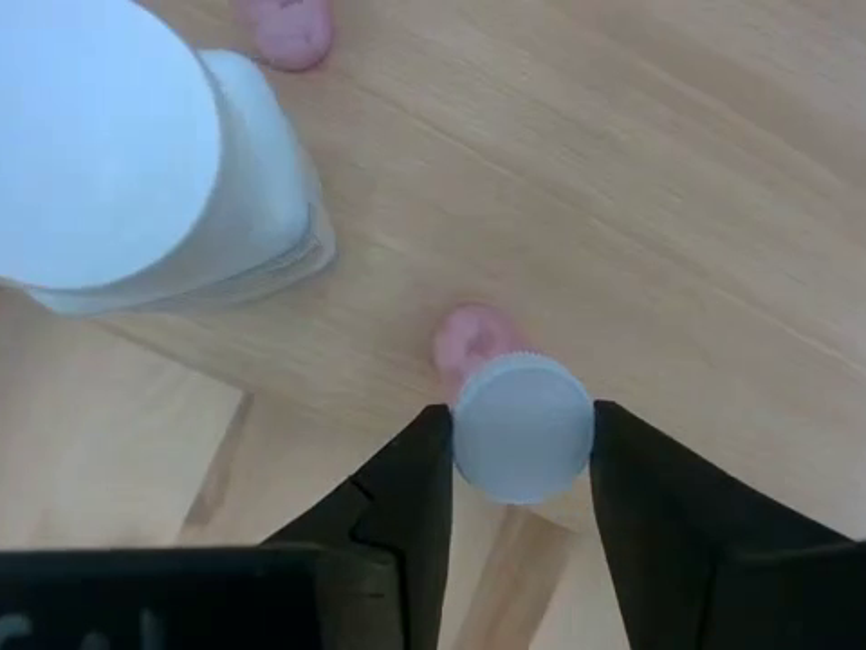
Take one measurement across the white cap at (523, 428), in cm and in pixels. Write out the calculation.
Physical size ≈ 2.7 cm
Edge pixels: (523, 352), (523, 502)
Size in the image = 502 − 352 = 150 px
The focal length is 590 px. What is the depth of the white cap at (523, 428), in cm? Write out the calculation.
Distance from the camera = focal length × physical size ÷ size in the image = 590 × 2.7 ÷ 150 = 10.6 cm
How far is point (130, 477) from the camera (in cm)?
19.5
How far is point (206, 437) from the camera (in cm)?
19.7
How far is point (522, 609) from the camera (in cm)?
21.1
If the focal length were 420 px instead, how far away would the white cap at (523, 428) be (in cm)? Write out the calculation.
Distance from the camera = focal length × physical size ÷ size in the image = 420 × 2.7 ÷ 150 = 7.6 cm
